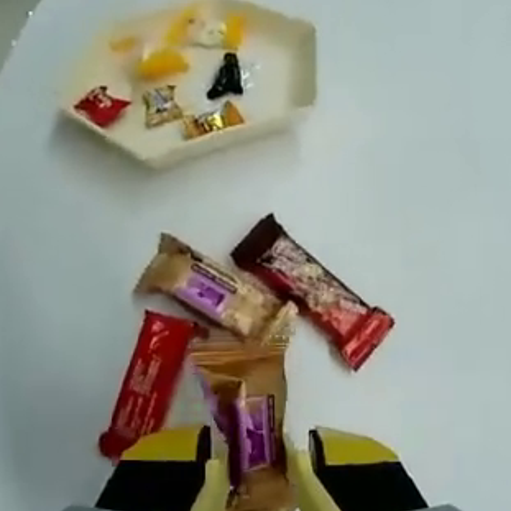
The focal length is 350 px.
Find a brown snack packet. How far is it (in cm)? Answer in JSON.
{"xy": [234, 301], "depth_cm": 17.6}
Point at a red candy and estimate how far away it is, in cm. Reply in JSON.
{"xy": [99, 105], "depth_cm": 21.7}
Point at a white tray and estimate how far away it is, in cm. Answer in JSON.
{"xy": [278, 51], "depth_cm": 26.1}
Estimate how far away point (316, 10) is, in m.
0.312
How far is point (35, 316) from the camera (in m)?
0.183
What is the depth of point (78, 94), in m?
0.222
